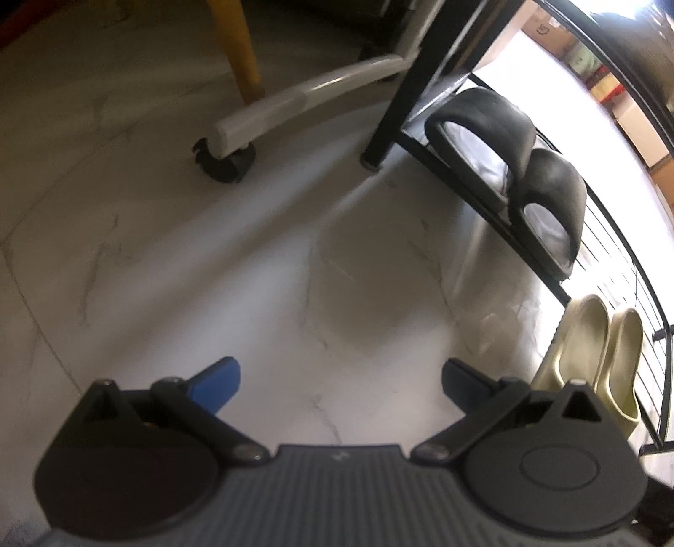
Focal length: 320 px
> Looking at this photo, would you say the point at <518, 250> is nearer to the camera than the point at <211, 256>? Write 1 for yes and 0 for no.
0
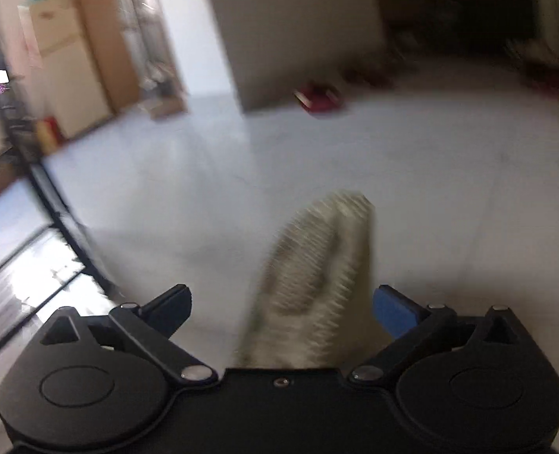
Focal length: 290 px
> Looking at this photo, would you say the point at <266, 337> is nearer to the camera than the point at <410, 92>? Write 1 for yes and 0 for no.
1
